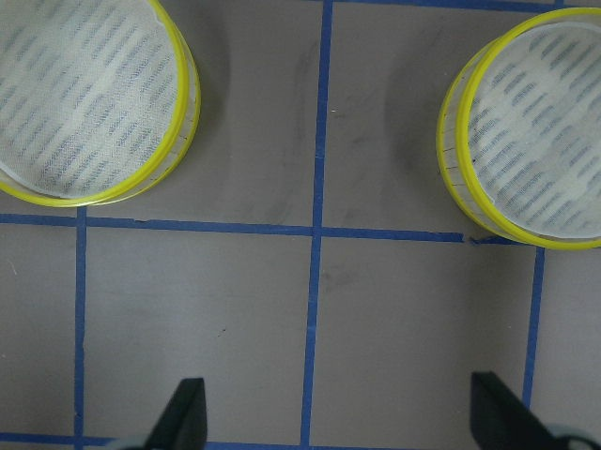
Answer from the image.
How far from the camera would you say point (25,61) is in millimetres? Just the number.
406
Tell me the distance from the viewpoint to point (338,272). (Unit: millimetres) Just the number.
454
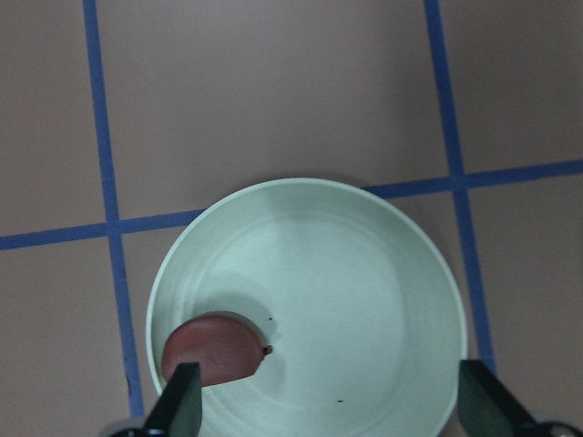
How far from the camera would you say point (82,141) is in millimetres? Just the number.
299
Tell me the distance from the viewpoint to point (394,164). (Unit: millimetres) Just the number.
283
